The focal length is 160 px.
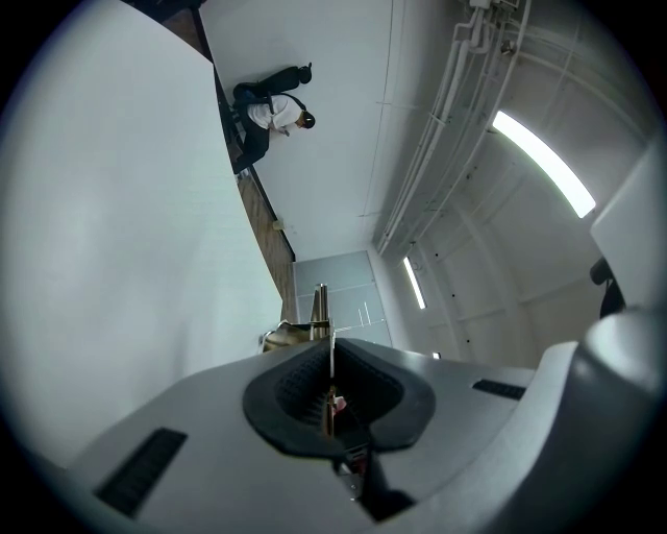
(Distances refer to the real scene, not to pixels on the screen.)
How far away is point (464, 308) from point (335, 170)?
12.707 feet

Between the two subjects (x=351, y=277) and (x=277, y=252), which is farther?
(x=351, y=277)

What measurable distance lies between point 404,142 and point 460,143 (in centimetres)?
90.5

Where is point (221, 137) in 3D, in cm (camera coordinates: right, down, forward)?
(-32.5, -37.2, 32.2)

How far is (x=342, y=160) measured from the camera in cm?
234.7

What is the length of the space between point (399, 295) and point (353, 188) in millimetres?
3220

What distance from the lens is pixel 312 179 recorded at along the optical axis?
8.549ft

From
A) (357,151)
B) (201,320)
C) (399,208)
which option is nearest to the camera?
(201,320)

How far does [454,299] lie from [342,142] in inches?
155.80

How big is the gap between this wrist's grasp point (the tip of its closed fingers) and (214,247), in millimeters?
355

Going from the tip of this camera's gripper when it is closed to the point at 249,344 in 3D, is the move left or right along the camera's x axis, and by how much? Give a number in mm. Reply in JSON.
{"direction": "left", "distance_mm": 236}

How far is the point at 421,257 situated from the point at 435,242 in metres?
0.635

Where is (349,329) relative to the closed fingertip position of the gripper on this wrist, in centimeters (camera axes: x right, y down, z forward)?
(41.9, 164.7, 384.0)

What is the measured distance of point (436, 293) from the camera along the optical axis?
11.261 feet

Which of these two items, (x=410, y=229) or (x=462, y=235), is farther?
(x=410, y=229)

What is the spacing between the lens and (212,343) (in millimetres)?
241

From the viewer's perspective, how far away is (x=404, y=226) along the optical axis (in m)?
4.151

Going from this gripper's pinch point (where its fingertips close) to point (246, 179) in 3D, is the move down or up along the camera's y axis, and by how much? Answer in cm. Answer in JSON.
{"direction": "up", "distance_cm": 134.7}

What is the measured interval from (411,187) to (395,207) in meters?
0.654

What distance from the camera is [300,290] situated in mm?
4384

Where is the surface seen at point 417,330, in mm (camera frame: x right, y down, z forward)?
(2372, 1852, 3941)

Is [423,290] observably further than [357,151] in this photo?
Yes

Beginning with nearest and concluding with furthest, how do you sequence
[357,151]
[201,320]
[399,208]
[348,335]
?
1. [201,320]
2. [357,151]
3. [399,208]
4. [348,335]

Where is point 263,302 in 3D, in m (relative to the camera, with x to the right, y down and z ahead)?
(-0.251, 0.137, 0.525)

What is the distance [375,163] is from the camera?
248.8cm

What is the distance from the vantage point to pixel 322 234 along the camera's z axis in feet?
13.598

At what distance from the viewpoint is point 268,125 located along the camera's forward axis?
1.288 m
